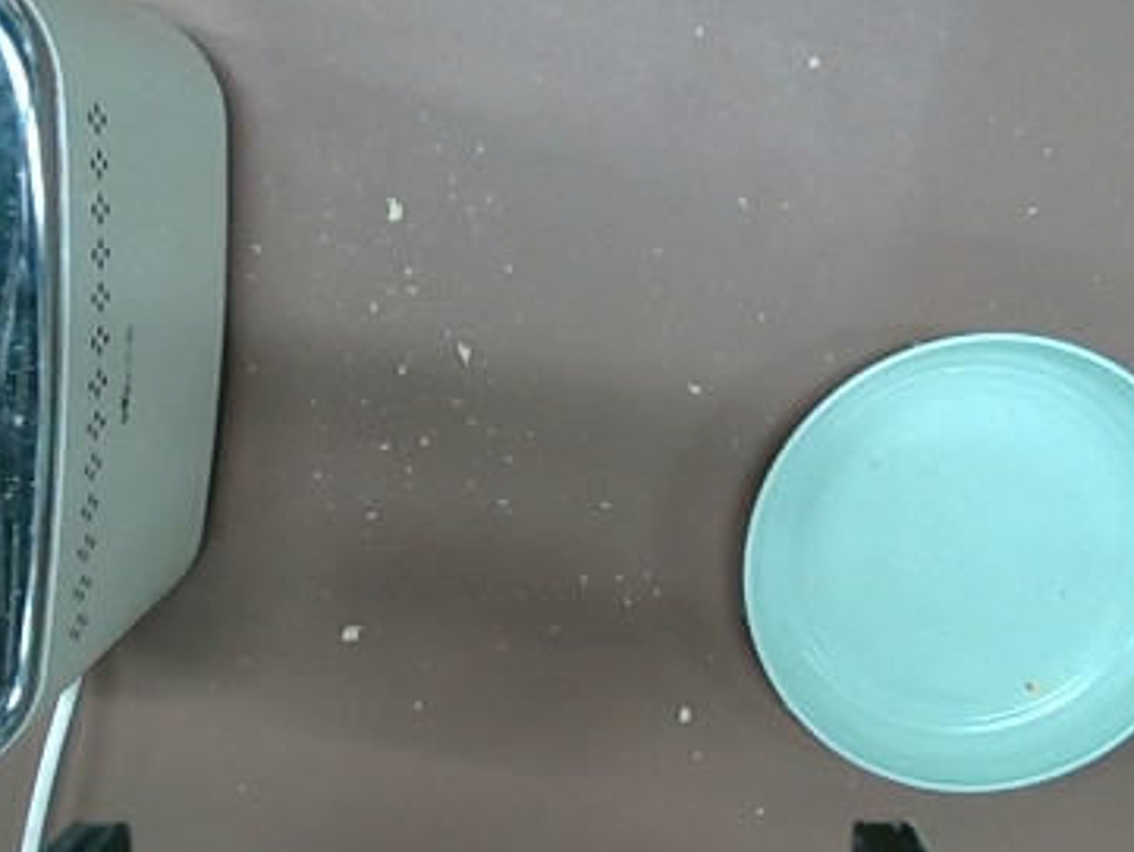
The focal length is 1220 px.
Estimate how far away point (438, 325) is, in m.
0.51
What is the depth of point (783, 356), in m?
0.52
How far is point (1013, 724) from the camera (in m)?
0.54
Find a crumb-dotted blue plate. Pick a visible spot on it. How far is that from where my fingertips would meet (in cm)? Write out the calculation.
Where the fingertips would meet: pixel (496, 848), depth ≈ 16.4 cm
Crumb-dotted blue plate: pixel (984, 554), depth ≈ 52.4 cm
Forward = object depth - fingertip depth = 52.4 - 16.4 = 36.0 cm
Right of the fingertips ≈ 18.8 cm
Down from the fingertips ≈ 1.0 cm
Distance = √(forward² + right² + down²) = √(36.0² + 18.8² + 1.0²) = 40.6 cm
